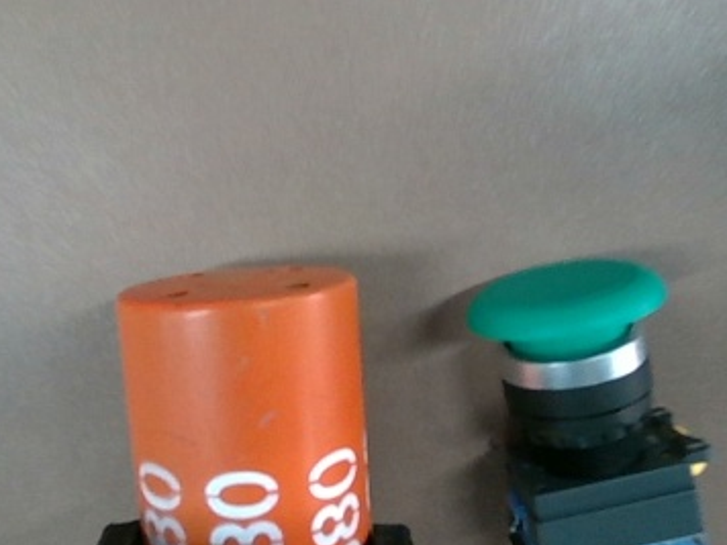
The span of the green-capped button at (562, 311) along its longest direction is 39 mm.
In camera coordinates, the orange cylinder at (241, 360) has a depth of 129 mm.
